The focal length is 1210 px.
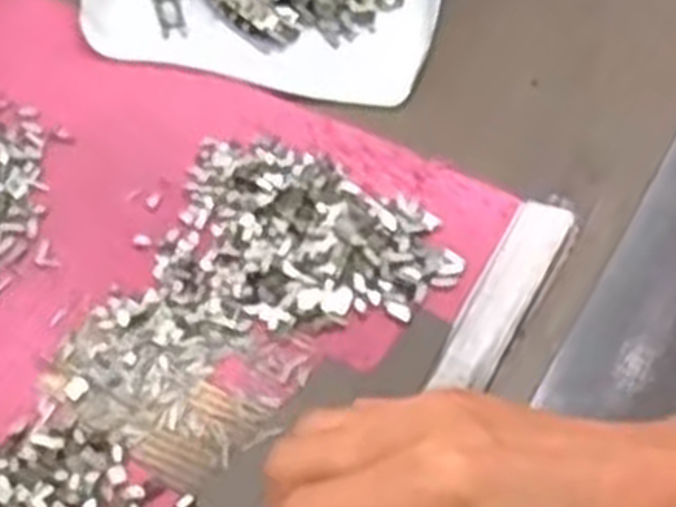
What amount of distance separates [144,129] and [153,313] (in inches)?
3.56

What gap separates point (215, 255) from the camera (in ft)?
1.503

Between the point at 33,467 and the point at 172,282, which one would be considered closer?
the point at 33,467

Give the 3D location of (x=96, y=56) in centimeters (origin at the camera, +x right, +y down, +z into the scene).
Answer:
(-10.1, -8.3, 51.9)

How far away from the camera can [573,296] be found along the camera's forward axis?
458 mm

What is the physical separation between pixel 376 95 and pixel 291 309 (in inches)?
4.65

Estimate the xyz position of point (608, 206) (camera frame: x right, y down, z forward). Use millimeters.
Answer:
(110, -19, 483)

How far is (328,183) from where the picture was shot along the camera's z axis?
1.557 feet

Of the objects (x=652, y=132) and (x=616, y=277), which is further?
(x=652, y=132)

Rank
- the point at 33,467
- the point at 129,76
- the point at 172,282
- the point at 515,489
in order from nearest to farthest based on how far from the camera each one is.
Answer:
the point at 515,489 → the point at 33,467 → the point at 172,282 → the point at 129,76

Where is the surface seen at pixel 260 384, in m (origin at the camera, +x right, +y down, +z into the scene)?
(-0.027, 0.046, 0.430)

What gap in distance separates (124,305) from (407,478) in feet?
0.534

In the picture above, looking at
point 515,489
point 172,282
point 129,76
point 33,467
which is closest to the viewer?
point 515,489

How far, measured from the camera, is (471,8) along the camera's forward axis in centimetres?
54.6

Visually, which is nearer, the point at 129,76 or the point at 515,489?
the point at 515,489

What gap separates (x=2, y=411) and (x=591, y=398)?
206mm

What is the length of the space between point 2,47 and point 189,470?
214 mm

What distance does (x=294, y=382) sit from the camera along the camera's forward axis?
1.415ft

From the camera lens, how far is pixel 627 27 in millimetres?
552

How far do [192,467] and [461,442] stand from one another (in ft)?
0.393

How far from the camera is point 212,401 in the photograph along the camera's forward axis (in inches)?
16.81

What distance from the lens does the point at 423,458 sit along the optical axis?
1.063 feet

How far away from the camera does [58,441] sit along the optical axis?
417 mm
